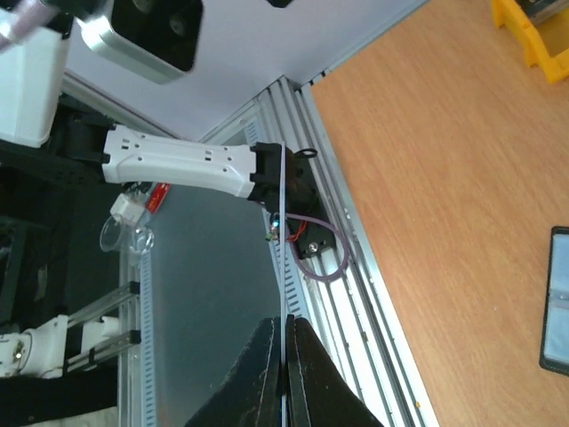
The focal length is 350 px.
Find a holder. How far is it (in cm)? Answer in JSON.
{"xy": [559, 298], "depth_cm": 37.2}
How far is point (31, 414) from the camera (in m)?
0.805
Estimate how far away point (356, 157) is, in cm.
59.1
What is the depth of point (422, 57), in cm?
57.7
